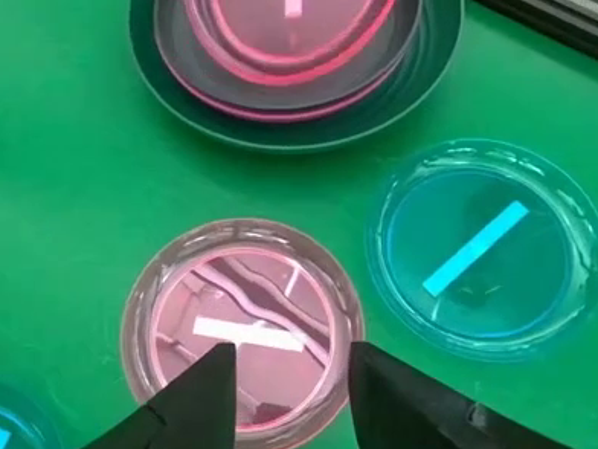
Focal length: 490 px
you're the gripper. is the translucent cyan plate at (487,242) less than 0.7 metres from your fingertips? Yes.
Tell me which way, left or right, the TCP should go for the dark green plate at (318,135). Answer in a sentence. Relative to my fingers, the dark green plate at (318,135) is on my right.
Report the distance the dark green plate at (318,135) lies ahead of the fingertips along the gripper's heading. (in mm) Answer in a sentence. The along-axis distance from the fingertips to the dark green plate at (318,135) works out to 267 millimetres.
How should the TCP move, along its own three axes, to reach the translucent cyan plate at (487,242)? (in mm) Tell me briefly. It's 160 millimetres right, 44 millimetres down and 236 millimetres forward.
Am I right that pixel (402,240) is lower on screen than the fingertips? No.
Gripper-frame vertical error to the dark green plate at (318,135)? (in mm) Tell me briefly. It's 26 millimetres up in the gripper's frame.
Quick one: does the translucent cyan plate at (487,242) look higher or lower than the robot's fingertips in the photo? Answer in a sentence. The translucent cyan plate at (487,242) is higher in the photo.
